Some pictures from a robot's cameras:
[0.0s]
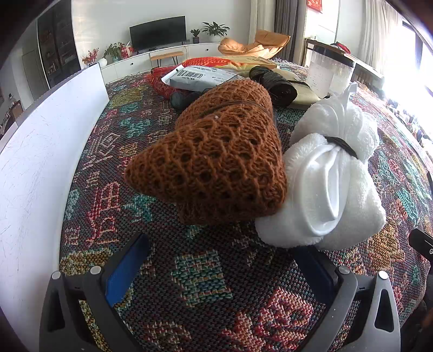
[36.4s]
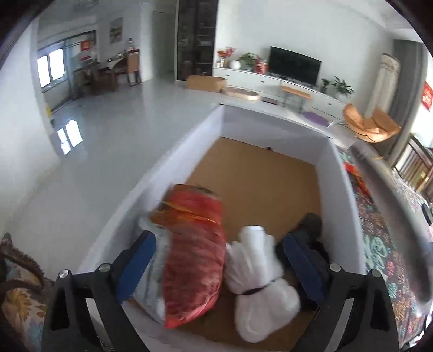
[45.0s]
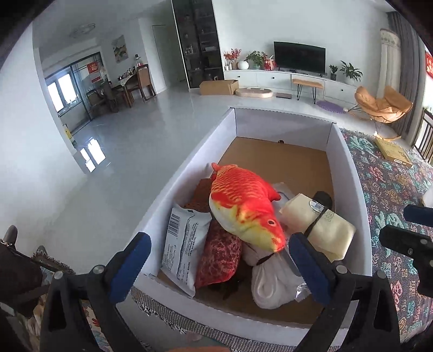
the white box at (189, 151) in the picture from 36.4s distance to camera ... 32.0 centimeters
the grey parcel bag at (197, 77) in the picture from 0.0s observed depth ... 18.9 centimeters
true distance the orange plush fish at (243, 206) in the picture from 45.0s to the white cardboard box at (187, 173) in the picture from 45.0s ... 14.8 centimeters
